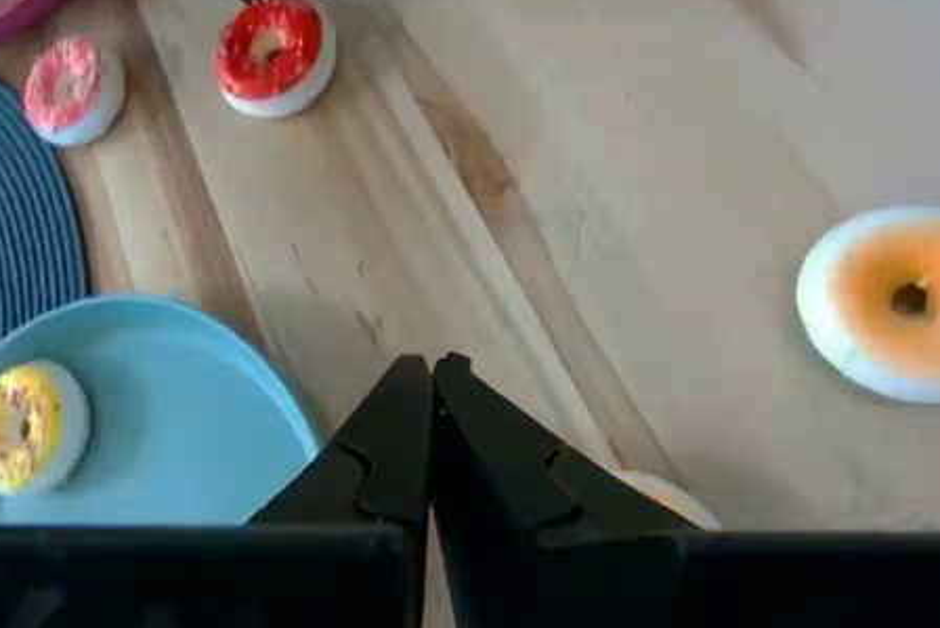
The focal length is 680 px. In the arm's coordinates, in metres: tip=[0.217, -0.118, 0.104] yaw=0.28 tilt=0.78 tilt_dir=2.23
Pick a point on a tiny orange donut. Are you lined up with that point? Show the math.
Tiny orange donut: at (917, 292)
Spot straight below the gripper: (532, 458)
Offset right in the image: about 0.099 m
Offset up in the image: about 0.033 m
Image right, in the arm's axes = (cos(yaw), sin(yaw)) = (cos(0.28), sin(0.28)) = (0.961, 0.276)
Image up, in the arm's axes = (-sin(yaw), cos(yaw)) = (-0.276, 0.961)
Move = offset right * image right + offset up * image up = 0.099 * (0.961, 0.276) + 0.033 * (-0.276, 0.961) = (0.086, 0.059) m
Target = tip + move = (0.217, -0.118) + (0.086, 0.059) = (0.303, -0.059) m
Length of the move = sqrt(0.086^2 + 0.059^2) = 0.104 m
Lined up (within 0.02 m)? 0.104 >= 0.02, so no
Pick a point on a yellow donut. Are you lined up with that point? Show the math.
Yellow donut: at (30, 414)
Spot straight below the gripper: (532, 458)
Offset right in the image: about -0.175 m
Offset up in the image: about 0.019 m
Image right, in the arm's axes = (cos(yaw), sin(yaw)) = (cos(0.28), sin(0.28)) = (0.961, 0.276)
Image up, in the arm's axes = (-sin(yaw), cos(yaw)) = (-0.276, 0.961)
Move = offset right * image right + offset up * image up = -0.175 * (0.961, 0.276) + 0.019 * (-0.276, 0.961) = (-0.173, -0.030) m
Target = tip + move = (0.217, -0.118) + (-0.173, -0.030) = (0.044, -0.148) m
Length of the move = sqrt((-0.173)^2 + (-0.030)^2) = 0.176 m
Lined up (within 0.02 m)? 0.176 >= 0.02, so no
